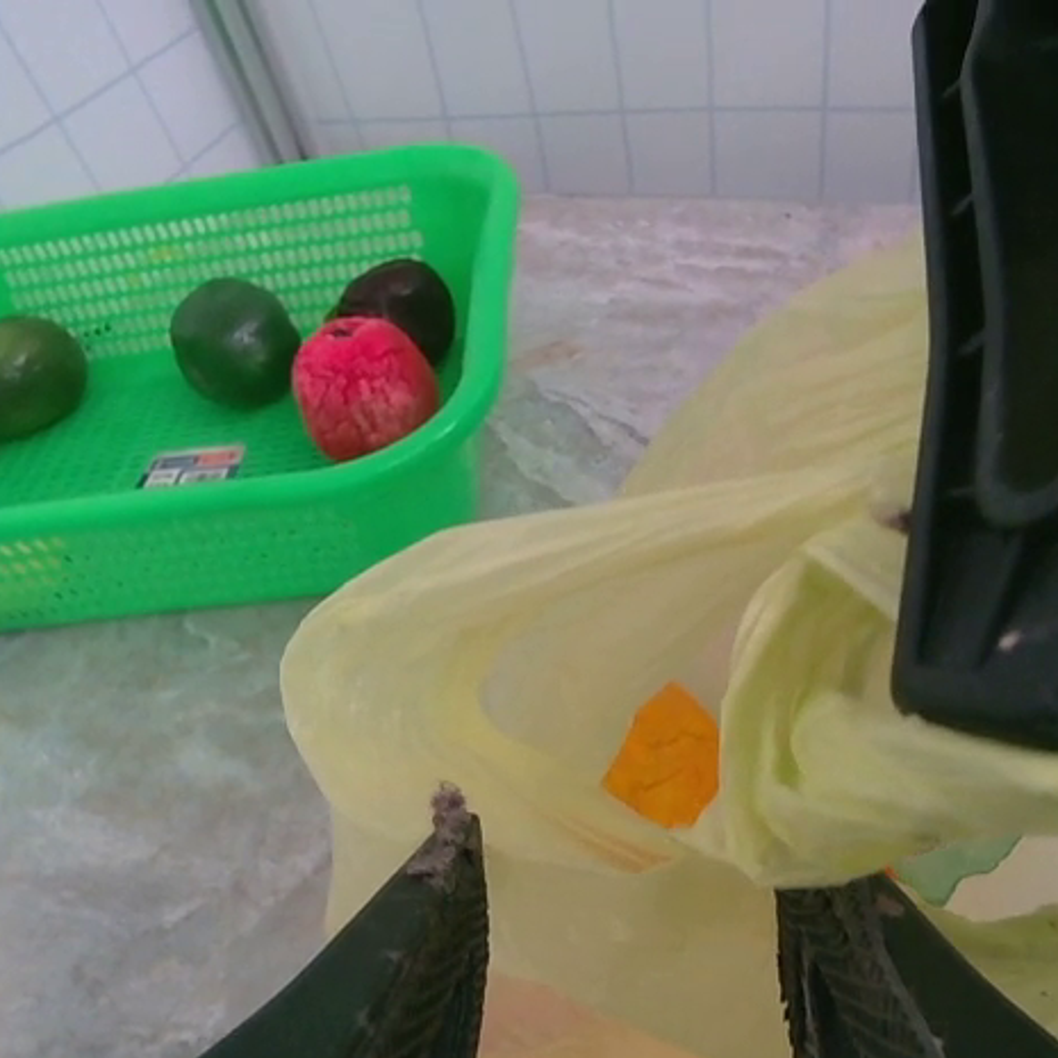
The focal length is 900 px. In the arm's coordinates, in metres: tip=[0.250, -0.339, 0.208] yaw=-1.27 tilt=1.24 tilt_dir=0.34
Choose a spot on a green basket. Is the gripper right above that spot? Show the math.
Green basket: at (30, 533)
Where the gripper would land: below the image
Offset right in the image ≈ -0.229 m
Offset up in the image ≈ 0.178 m
Image right, in the arm's axes = (cos(yaw), sin(yaw)) = (cos(-1.27), sin(-1.27)) = (0.296, -0.955)
Image up, in the arm's axes = (-sin(yaw), cos(yaw)) = (0.955, 0.296)
Move = offset right × image right + offset up × image up = -0.229 × (0.296, -0.955) + 0.178 × (0.955, 0.296) = (0.102, 0.271) m
New position = tip + move = (0.250, -0.339) + (0.102, 0.271) = (0.352, -0.068) m
Distance to move = √(0.102² + 0.271²) = 0.290 m
Lined up (within 0.02 m)? 0.290 ≥ 0.02, so no
